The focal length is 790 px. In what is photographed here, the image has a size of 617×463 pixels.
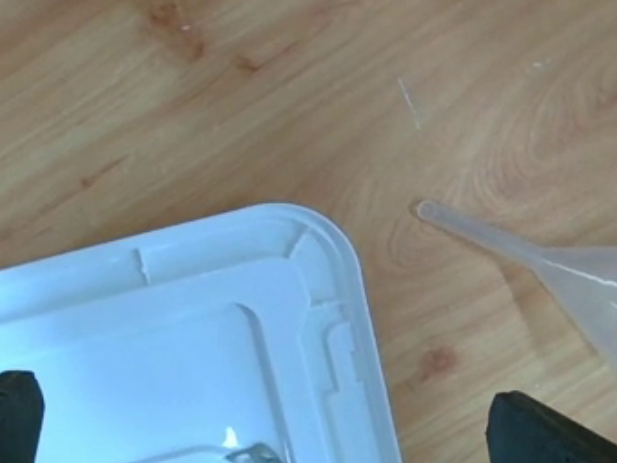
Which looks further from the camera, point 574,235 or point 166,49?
point 574,235

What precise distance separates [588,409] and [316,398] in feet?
0.392

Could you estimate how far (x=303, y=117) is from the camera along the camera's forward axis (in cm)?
31.1

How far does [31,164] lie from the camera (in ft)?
0.973

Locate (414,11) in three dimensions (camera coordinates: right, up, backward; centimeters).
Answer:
(4.0, 8.4, -31.5)

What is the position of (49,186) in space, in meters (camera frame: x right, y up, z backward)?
(-0.100, 0.017, -0.298)

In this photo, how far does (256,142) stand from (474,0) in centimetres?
10.1

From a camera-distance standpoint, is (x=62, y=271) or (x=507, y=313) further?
(x=507, y=313)

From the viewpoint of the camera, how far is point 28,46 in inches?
11.59

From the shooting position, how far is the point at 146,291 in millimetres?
298

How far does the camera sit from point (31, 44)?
0.966ft

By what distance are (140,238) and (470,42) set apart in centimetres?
15.0

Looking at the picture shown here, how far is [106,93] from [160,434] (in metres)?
0.135

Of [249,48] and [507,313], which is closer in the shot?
[249,48]

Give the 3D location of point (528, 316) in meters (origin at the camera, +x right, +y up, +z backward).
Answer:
(0.091, -0.036, -0.328)

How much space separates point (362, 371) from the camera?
305 mm

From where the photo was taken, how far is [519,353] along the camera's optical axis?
12.94 inches

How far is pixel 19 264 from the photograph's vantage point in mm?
296

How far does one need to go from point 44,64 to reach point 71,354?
0.111 metres

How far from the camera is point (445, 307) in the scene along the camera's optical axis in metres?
0.323

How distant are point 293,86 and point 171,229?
7.3cm
